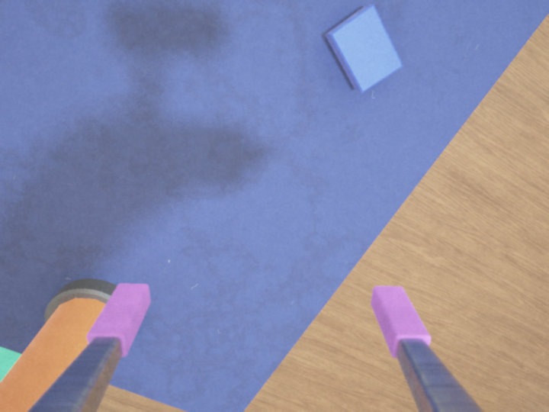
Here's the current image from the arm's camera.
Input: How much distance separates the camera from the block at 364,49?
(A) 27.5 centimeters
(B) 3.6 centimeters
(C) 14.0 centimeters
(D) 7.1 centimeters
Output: A
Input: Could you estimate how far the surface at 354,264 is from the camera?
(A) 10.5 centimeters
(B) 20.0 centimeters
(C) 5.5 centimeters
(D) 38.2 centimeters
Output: D
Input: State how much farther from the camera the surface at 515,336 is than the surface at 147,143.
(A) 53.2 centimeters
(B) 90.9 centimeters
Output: B
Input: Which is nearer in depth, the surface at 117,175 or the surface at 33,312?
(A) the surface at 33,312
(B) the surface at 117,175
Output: B
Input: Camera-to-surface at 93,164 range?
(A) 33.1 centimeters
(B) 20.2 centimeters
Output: A
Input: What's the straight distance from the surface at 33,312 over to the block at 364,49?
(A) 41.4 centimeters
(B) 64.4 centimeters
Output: A
